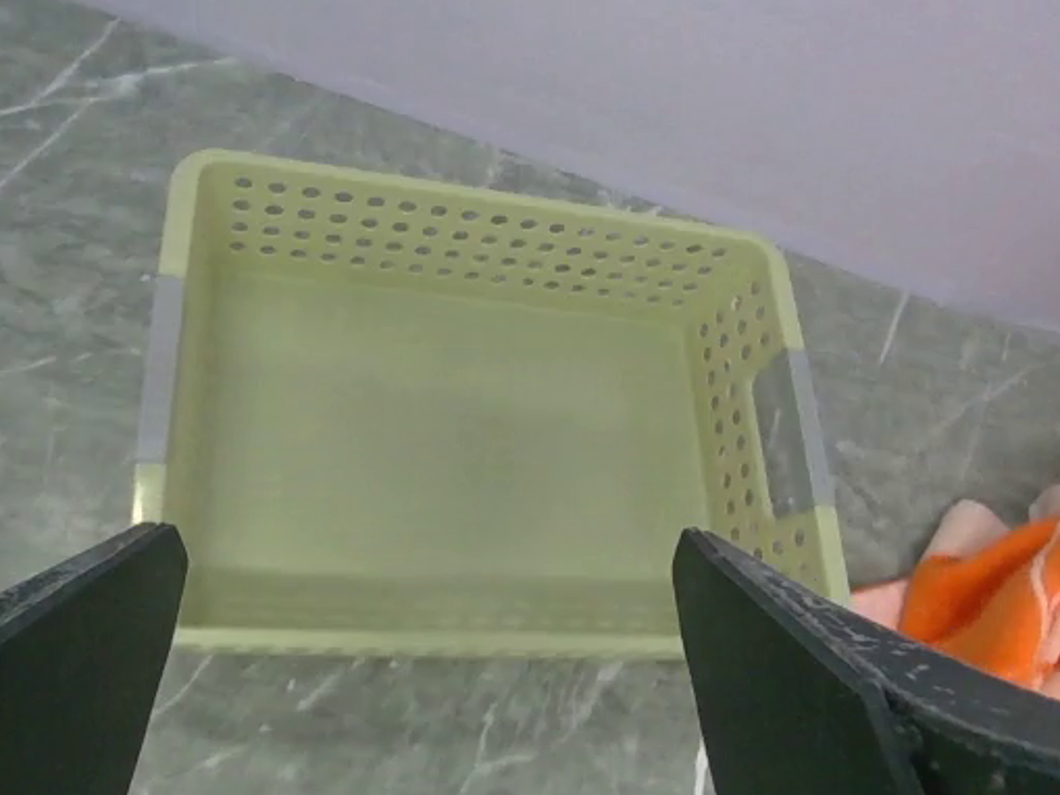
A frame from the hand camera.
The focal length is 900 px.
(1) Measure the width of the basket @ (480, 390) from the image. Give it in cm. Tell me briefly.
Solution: Best guess: 20.9 cm.
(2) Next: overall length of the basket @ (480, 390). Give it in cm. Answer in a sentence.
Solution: My estimate is 29.6 cm.
